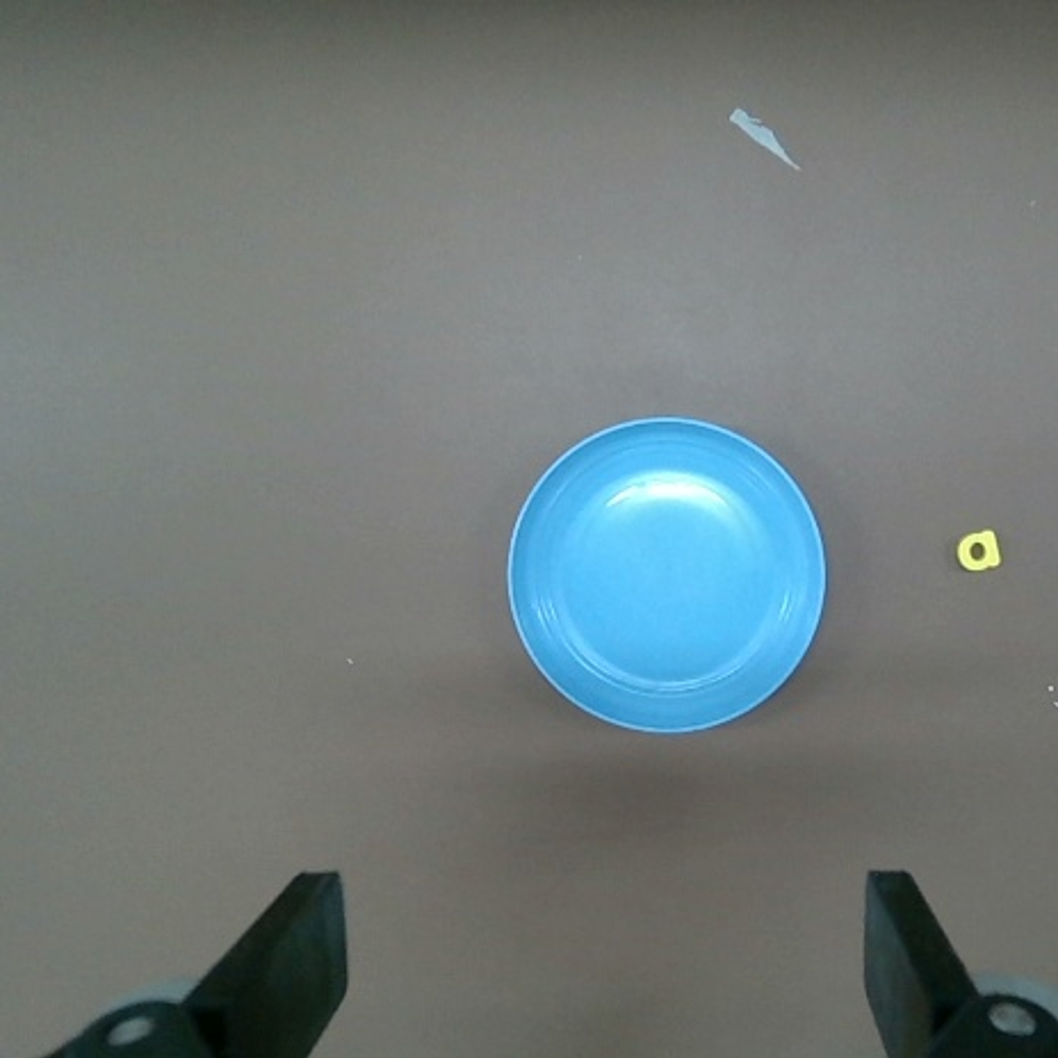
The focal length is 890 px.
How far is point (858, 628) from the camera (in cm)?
57.5
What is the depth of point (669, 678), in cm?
57.2
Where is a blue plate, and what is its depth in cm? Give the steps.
Location: (664, 548)
Opposite edges: (509, 575), (824, 575)
Size in the image = 824 - 509 = 315 px
Real size ≈ 19.7 cm
Depth = focal length * real size / size in the image = 890 * 19.7 / 315 = 55.7 cm
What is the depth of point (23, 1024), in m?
0.619
